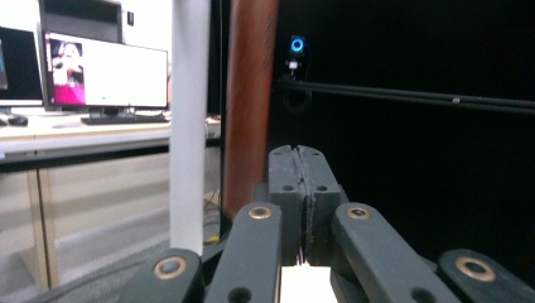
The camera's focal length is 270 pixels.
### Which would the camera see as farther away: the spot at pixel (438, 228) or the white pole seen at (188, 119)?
The spot at pixel (438, 228)

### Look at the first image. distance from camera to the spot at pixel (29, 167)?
784 millimetres

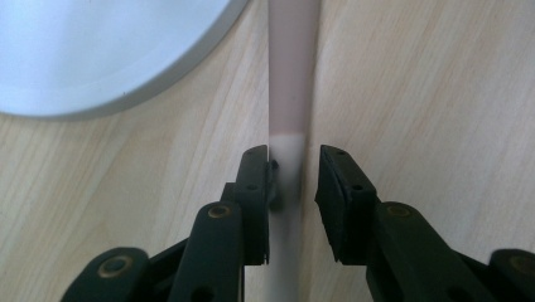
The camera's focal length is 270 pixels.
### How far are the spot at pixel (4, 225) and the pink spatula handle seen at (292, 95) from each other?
158 millimetres

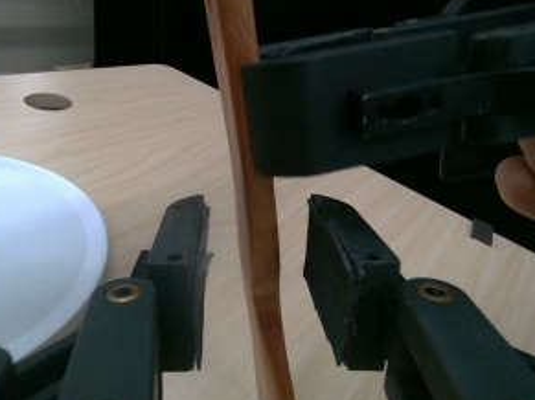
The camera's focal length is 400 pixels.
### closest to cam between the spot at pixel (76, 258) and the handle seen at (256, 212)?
The handle seen at (256, 212)

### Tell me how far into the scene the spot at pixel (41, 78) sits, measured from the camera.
460 millimetres

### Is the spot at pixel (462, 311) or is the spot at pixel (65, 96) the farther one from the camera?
The spot at pixel (65, 96)

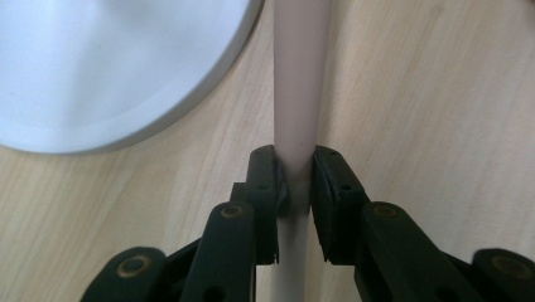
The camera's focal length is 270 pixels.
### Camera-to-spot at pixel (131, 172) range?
143 millimetres

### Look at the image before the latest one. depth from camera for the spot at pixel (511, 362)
59 millimetres

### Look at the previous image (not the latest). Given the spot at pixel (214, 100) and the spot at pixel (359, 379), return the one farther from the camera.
The spot at pixel (214, 100)

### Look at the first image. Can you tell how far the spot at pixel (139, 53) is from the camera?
1530 millimetres

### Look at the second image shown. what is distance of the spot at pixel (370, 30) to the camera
120 millimetres

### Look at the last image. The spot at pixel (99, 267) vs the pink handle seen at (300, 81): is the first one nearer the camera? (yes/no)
No

